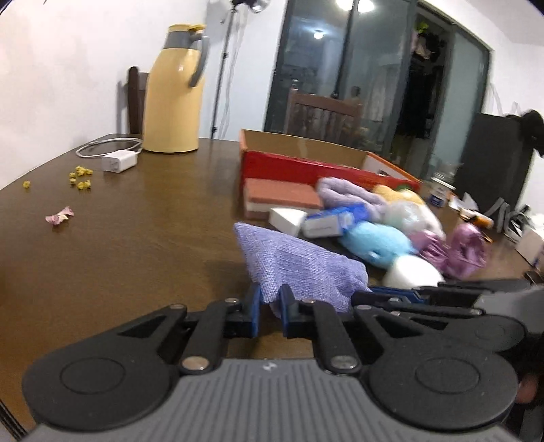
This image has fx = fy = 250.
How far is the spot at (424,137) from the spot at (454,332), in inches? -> 134 inches
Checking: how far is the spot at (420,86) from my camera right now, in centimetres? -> 238 centimetres
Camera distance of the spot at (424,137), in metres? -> 2.66 metres
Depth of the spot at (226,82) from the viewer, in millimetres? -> 1755 millimetres
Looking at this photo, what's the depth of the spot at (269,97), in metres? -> 1.97 metres
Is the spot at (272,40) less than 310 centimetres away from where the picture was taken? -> yep
